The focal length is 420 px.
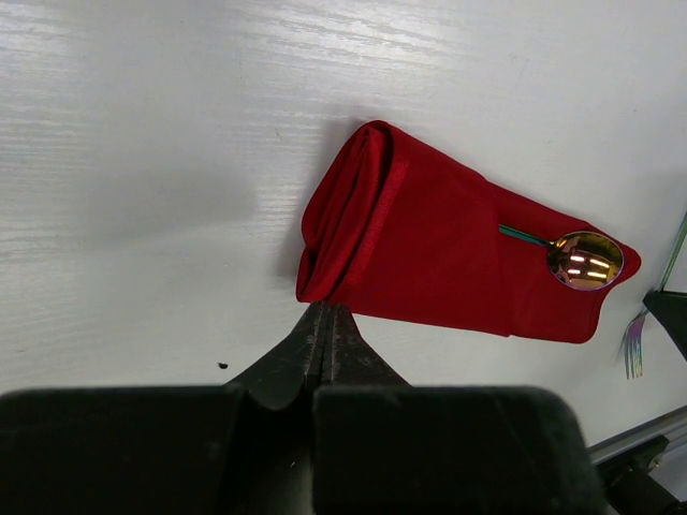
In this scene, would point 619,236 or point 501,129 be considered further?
point 619,236

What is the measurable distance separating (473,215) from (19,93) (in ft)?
0.605

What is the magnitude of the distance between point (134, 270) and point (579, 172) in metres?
0.252

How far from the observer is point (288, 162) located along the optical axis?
0.176m

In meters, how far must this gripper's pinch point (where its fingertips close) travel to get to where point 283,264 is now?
0.055

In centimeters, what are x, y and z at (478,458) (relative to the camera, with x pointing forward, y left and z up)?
(3.0, -1.0, -1.4)

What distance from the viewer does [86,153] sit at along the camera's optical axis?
0.144 meters

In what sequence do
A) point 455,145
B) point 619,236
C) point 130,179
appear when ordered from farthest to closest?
point 619,236, point 455,145, point 130,179

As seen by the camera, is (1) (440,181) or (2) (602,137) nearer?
(1) (440,181)

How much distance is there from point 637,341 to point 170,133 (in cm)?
44.7

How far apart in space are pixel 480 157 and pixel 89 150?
0.578ft

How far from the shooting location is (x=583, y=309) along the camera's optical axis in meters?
0.296

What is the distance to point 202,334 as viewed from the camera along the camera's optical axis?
0.640 feet

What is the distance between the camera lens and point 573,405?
1.343 feet

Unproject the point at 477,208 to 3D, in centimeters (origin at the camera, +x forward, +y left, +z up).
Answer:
(20.7, -6.4, 2.7)

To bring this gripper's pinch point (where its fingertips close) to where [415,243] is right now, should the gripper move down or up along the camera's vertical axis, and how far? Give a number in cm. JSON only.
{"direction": "up", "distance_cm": 2.6}

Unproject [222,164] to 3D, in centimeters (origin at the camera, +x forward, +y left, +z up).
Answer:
(16.5, 4.9, 3.9)

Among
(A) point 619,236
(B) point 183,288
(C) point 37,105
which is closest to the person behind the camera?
(C) point 37,105

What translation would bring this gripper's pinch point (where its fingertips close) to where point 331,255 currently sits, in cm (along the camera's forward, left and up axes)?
(2.9, 0.1, 1.9)

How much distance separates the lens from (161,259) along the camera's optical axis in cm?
17.1

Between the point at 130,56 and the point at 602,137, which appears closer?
the point at 130,56

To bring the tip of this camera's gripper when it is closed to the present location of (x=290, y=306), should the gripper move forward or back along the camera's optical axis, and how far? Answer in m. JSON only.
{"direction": "forward", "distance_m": 0.060}

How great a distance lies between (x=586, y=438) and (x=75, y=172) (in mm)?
535

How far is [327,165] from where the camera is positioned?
184 millimetres

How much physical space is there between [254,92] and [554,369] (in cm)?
33.1

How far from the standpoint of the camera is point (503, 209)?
0.745ft

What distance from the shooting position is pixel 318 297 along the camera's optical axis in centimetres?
18.4
